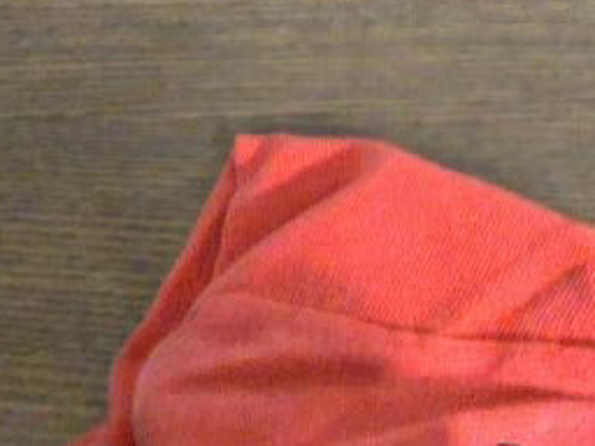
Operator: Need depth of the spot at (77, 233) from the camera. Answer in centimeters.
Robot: 15.0
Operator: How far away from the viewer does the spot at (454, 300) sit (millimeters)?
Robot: 118
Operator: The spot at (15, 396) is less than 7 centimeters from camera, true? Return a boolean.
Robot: False
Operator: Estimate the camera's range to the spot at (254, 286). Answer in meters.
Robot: 0.120
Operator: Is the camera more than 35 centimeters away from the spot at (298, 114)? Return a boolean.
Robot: False
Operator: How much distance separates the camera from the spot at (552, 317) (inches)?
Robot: 4.6
